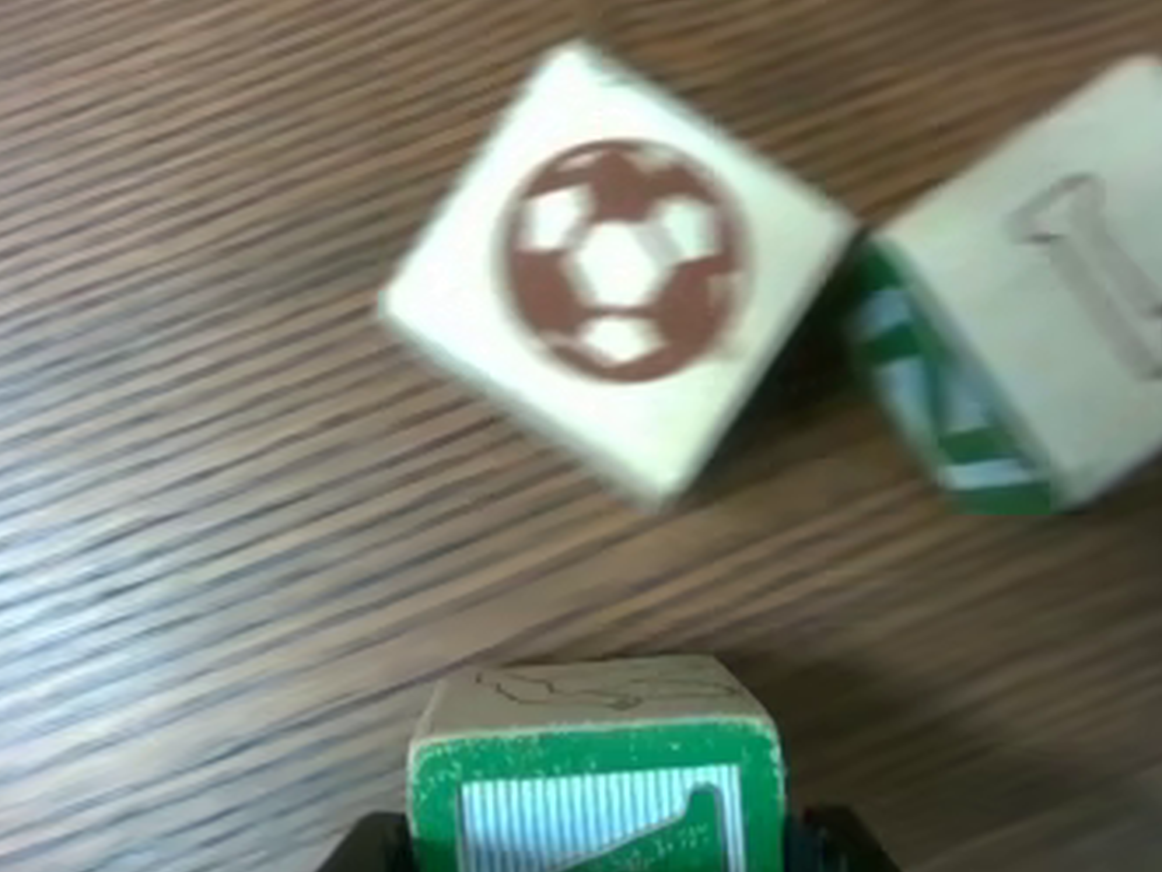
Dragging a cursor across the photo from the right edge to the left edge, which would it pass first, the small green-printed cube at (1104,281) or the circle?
the small green-printed cube
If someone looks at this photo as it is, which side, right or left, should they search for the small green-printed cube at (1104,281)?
right
